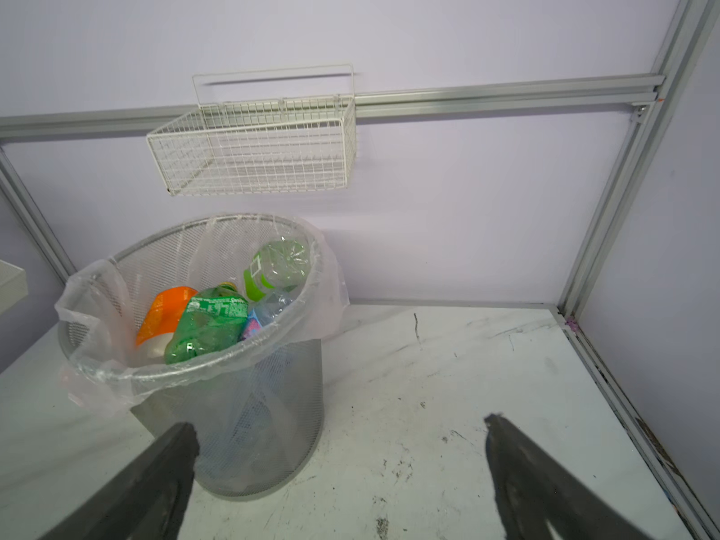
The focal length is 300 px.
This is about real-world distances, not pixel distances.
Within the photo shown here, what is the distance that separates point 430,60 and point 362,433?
538mm

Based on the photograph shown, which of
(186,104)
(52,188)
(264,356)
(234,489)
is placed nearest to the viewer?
(264,356)

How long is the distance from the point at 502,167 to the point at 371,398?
1.433 feet

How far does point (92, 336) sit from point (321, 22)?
1.547 ft

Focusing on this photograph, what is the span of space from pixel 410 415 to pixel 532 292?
15.65 inches

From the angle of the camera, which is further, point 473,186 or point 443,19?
point 473,186

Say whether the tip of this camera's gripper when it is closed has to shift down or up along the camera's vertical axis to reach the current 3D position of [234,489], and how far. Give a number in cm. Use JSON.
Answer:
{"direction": "down", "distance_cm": 20.7}

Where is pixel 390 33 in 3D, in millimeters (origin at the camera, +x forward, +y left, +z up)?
(441, -43, 326)

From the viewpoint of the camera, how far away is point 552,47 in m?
0.450

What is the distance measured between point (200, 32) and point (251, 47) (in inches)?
3.22

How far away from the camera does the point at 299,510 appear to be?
1.289 ft

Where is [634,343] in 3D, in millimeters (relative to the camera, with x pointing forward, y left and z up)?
(550, -456, -114)

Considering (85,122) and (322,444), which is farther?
(85,122)

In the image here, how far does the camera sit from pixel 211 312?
332 millimetres

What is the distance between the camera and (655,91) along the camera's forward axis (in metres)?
0.464

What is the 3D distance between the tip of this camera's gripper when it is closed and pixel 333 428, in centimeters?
42.3

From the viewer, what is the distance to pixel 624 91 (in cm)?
46.8

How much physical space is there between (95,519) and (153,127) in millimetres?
620

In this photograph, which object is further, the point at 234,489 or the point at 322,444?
the point at 322,444

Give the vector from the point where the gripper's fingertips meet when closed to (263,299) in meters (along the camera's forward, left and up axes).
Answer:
(0.252, 0.106, 0.016)

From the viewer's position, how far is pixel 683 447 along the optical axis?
47.3cm

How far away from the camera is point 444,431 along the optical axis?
18.65 inches

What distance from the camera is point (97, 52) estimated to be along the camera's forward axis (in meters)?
0.462

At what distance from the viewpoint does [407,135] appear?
52.3cm

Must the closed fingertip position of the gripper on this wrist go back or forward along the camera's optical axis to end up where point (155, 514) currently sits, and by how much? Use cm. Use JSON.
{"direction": "back", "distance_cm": 1.9}

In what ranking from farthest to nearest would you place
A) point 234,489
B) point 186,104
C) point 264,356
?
point 186,104, point 234,489, point 264,356

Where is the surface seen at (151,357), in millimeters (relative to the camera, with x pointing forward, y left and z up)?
(331, 238, -94)
